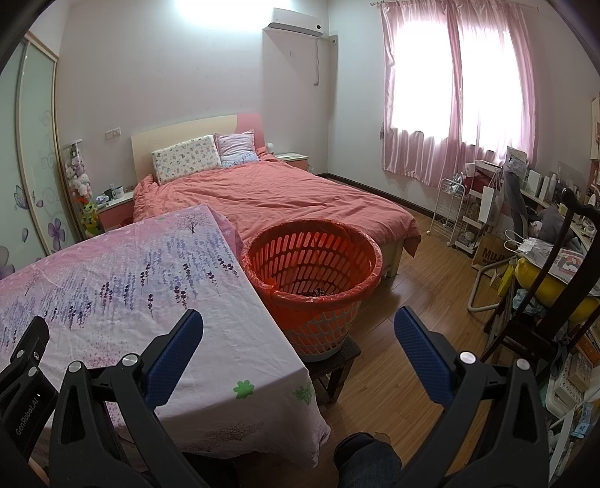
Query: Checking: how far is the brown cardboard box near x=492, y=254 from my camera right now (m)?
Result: 1.385m
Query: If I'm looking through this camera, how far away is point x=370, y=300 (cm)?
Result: 132.8cm
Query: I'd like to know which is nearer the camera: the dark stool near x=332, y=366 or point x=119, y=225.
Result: the dark stool near x=332, y=366
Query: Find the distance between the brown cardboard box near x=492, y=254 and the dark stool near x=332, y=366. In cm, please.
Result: 172.2cm
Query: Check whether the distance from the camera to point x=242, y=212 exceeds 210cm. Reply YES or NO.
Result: NO
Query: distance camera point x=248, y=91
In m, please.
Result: 2.271m
